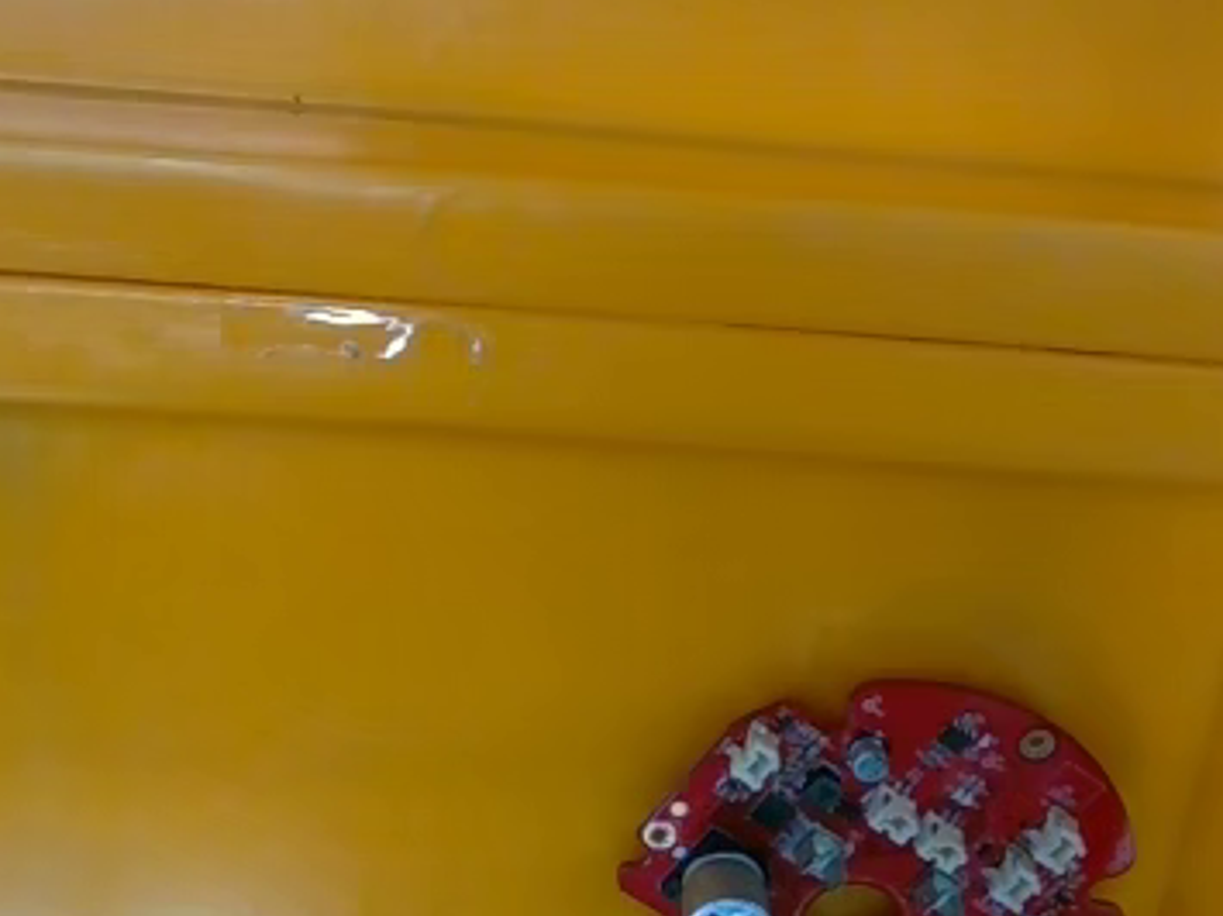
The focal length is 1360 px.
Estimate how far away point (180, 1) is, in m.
0.205
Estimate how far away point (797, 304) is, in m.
0.161
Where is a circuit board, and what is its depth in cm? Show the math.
Pixel: (866, 907)
Edge pixels: (636, 859), (1097, 884)
Size in the image = √((1097 - 636)² + (884 - 859)²) = 462 px
Real size ≈ 8.6 cm
Depth = focal length · real size / size in the image = 1360 · 8.6 / 462 = 25.3 cm
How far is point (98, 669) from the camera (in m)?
0.246
